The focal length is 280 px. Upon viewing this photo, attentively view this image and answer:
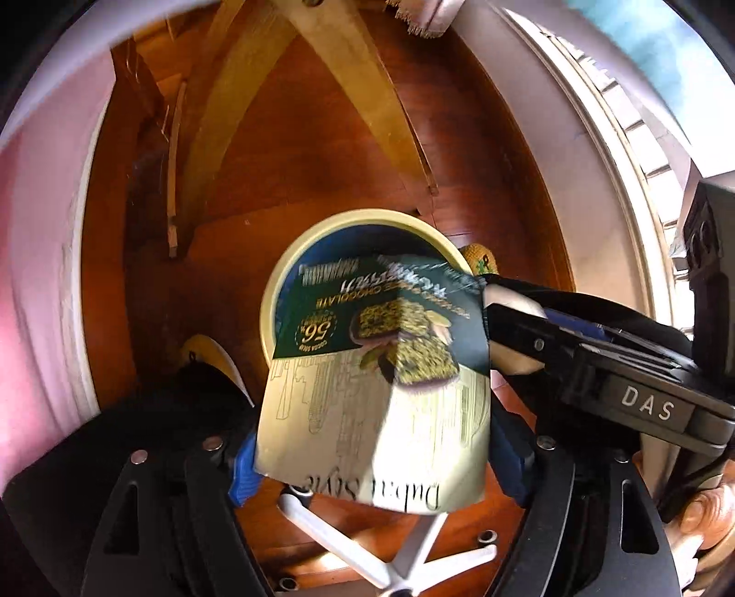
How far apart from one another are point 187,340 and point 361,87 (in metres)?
0.514

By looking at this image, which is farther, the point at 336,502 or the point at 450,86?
the point at 450,86

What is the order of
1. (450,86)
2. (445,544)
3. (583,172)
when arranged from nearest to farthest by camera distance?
(583,172) → (445,544) → (450,86)

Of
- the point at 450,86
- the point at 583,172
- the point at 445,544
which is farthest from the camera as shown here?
the point at 450,86

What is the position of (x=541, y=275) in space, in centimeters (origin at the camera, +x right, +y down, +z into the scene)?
(44.1, -10.4, 67.6)

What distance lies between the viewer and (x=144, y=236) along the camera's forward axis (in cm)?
44.1

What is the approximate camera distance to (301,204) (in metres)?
0.539

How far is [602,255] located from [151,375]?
1.034 m

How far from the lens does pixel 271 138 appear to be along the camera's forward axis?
0.527 meters

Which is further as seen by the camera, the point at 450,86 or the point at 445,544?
the point at 450,86

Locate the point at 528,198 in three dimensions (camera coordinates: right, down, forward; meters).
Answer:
(0.419, -0.326, 0.672)

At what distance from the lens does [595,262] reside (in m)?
0.525

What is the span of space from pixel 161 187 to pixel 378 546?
39.34 inches

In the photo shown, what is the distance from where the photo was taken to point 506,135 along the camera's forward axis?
670mm

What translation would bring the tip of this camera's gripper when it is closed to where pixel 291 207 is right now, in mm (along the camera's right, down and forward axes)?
(-182, -253, 402)

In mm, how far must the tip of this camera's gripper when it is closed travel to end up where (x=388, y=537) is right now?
646

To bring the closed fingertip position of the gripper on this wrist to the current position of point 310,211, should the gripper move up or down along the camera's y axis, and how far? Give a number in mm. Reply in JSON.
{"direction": "up", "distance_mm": 246}

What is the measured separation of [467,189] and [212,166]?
0.590 m

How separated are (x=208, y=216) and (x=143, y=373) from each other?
0.359 metres

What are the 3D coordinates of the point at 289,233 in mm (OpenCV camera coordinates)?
(-181, -161, 529)

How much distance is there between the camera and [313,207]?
54.5cm

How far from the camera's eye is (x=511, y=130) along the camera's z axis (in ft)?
2.128

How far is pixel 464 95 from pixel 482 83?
9.2 cm

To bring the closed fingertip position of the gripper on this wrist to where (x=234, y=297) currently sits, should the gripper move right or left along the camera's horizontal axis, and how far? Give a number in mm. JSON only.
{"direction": "left", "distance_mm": 283}

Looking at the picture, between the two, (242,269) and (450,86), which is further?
(450,86)

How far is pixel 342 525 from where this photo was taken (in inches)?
19.85

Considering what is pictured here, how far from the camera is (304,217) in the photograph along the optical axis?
1.768ft
